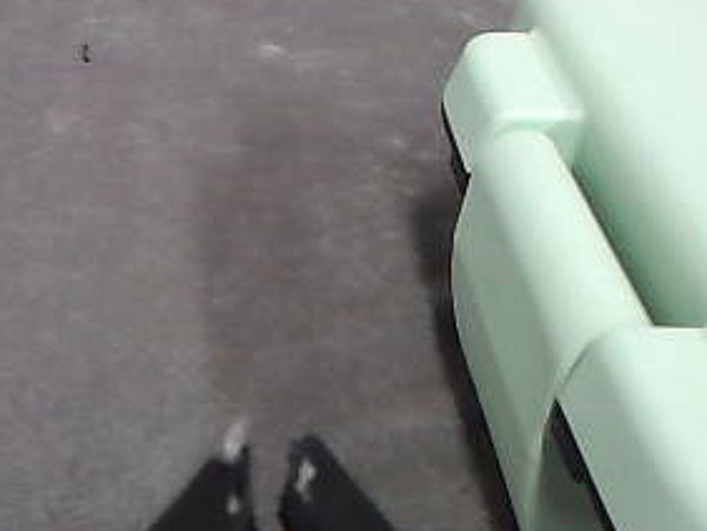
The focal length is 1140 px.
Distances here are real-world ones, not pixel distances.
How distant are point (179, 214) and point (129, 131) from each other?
55 millimetres

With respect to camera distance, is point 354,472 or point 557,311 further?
point 354,472

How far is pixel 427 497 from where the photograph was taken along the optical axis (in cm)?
27.9

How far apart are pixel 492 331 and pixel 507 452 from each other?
28 mm

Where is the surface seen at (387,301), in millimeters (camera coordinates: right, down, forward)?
(10, 11, 340)

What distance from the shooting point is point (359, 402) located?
303 mm

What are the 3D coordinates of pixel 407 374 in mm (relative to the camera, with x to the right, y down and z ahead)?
(15, 30, 314)

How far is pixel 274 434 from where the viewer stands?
0.950 feet

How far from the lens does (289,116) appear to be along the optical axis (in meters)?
0.424

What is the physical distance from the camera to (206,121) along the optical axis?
1.355 feet

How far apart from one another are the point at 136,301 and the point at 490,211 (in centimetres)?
11.0

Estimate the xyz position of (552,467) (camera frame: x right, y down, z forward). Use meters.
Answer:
(0.041, 0.042, 0.245)

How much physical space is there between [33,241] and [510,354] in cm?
15.8

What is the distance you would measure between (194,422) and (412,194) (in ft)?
0.437

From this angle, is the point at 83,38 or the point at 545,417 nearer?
the point at 545,417

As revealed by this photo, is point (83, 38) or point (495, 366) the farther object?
point (83, 38)

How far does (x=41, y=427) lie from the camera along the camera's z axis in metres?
0.281

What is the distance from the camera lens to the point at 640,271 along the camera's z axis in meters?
0.244

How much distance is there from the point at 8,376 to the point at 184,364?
0.151 feet

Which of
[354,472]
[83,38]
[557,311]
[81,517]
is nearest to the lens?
[557,311]

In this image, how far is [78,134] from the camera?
0.395m

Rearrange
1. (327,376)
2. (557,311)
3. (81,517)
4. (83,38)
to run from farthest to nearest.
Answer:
(83,38), (327,376), (81,517), (557,311)

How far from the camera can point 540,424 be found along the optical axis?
0.794 feet
